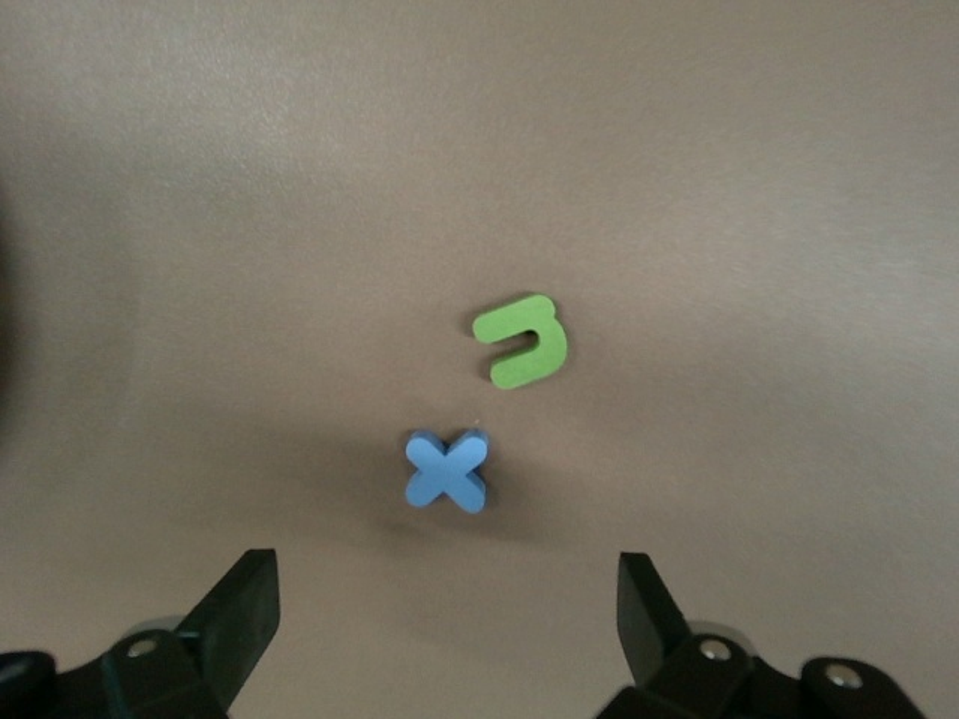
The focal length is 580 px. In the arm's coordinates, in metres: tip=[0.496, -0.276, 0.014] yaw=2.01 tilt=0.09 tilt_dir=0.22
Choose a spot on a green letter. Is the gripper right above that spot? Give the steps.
Green letter: pixel (550, 342)
Going straight down, the gripper lands at: (453, 546)
Offset right in the image ≈ 0.030 m
Offset up in the image ≈ 0.066 m
Image right, in the arm's axes = (cos(yaw), sin(yaw)) = (cos(2.01), sin(2.01)) = (-0.425, 0.905)
Image up, in the arm's axes = (-sin(yaw), cos(yaw)) = (-0.905, -0.425)
Move = offset right × image right + offset up × image up = 0.030 × (-0.425, 0.905) + 0.066 × (-0.905, -0.425) = (-0.072, -0.001) m
Goal = tip + move = (0.496, -0.276) + (-0.072, -0.001) = (0.424, -0.277) m
Distance to move = √((-0.072)² + (-0.001)²) = 0.072 m
Lined up (within 0.02 m)? 0.072 ≥ 0.02, so no
